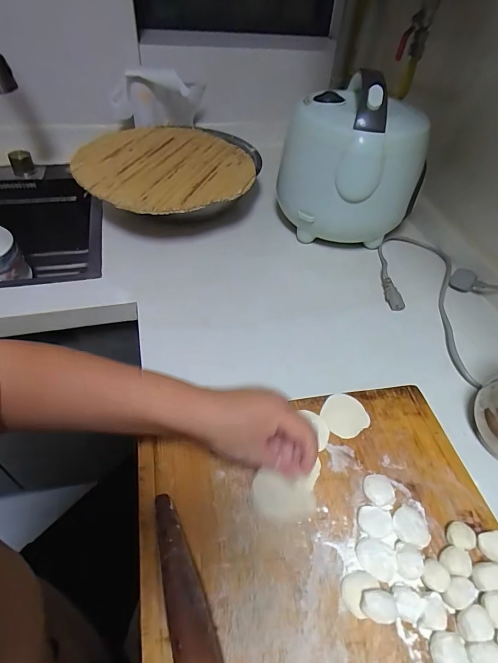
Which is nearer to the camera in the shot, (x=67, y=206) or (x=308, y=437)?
(x=308, y=437)

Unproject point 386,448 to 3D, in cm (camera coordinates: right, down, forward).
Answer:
(15.8, 13.5, 43.2)

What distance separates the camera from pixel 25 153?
2.667 ft

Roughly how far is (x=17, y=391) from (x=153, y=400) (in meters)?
0.12

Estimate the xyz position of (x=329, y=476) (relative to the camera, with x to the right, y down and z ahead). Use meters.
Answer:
(0.087, 0.155, 0.405)

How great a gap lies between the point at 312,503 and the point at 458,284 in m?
0.49

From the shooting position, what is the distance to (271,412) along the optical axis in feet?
1.04

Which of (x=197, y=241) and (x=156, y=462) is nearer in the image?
(x=156, y=462)

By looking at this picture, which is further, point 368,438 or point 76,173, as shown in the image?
point 76,173

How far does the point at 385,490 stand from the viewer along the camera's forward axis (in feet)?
1.29

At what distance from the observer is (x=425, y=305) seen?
664 mm

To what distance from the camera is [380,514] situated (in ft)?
1.21

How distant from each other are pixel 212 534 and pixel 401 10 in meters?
1.07

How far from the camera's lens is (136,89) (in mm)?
790

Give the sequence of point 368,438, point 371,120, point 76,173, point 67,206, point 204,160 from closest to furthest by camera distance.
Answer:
point 368,438 < point 371,120 < point 76,173 < point 204,160 < point 67,206

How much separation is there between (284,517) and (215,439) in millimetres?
121

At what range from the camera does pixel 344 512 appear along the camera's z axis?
381mm

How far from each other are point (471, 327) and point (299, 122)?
47.0 centimetres

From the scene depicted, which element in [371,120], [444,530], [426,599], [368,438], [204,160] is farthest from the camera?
[204,160]

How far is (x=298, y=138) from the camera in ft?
2.23

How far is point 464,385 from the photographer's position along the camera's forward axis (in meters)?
0.54

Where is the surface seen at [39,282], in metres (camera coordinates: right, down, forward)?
(-0.337, -0.079, 0.606)

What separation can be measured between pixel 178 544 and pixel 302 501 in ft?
0.42
